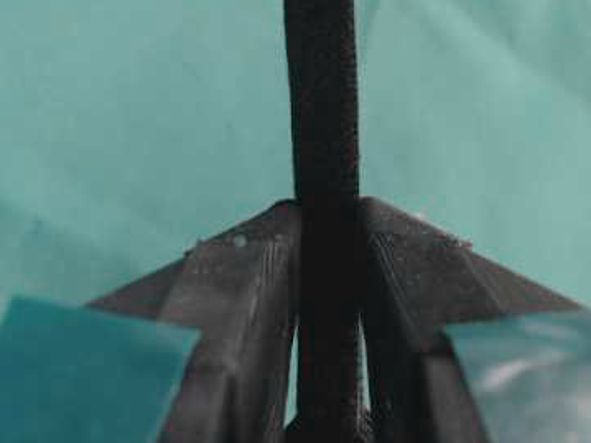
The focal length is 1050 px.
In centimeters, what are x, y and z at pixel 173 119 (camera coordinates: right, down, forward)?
(-4.9, -4.1, 42.1)

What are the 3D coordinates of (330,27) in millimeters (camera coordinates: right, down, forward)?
(5, -27, 148)

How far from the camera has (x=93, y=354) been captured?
8.2 cm

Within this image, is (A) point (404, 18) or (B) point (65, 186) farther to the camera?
(A) point (404, 18)

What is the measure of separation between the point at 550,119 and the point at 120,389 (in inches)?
20.93

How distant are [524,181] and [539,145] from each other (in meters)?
0.04

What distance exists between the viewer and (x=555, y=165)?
562mm

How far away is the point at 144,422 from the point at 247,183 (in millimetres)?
353

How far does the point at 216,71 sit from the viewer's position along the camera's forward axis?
449mm

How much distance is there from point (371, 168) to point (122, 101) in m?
0.12

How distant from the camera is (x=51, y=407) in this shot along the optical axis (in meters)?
0.07

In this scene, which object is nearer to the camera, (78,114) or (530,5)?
(78,114)

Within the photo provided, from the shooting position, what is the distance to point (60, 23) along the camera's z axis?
412mm

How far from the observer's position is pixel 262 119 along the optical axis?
1.477ft

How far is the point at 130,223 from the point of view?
38.3 centimetres

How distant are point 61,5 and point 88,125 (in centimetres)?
5.8

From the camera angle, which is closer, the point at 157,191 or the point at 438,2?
the point at 157,191

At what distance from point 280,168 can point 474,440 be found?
371mm

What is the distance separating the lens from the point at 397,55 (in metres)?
0.53

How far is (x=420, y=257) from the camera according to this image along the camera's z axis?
11.4 centimetres

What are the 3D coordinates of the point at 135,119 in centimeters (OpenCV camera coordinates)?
(-6.2, -4.0, 40.9)

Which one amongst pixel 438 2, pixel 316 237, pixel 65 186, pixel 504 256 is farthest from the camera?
pixel 438 2

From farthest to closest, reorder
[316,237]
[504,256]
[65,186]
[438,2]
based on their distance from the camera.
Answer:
1. [438,2]
2. [504,256]
3. [65,186]
4. [316,237]
